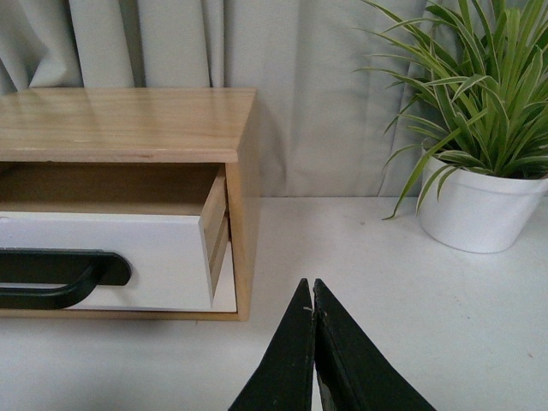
Comparing the spot at pixel [288, 98] and the spot at pixel [291, 310], the smaller distance from the camera belongs to the spot at pixel [291, 310].
The depth at the spot at pixel [225, 366] is 34.4 cm.
Along the depth axis, the spot at pixel [354, 276] lies beyond the spot at pixel [211, 196] by 18.7 cm.
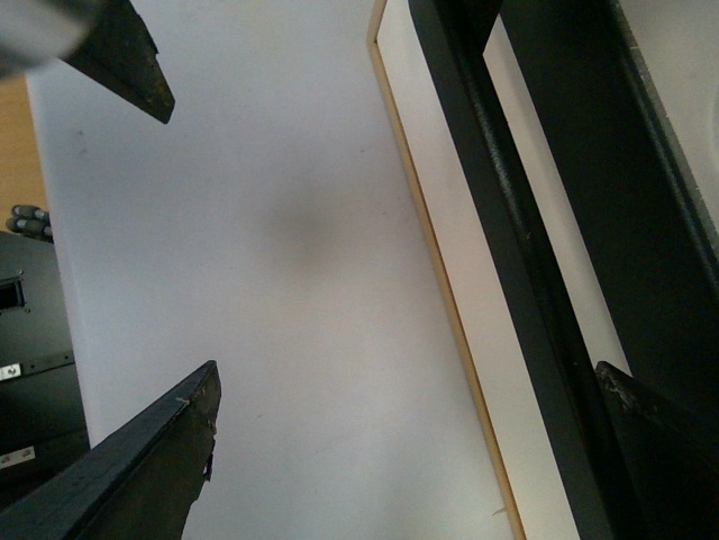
Comparing the spot at pixel [647, 455] and the spot at pixel [152, 368], the smaller distance from the camera belongs to the spot at pixel [647, 455].
The depth at the spot at pixel [369, 417] is 23.4 cm.
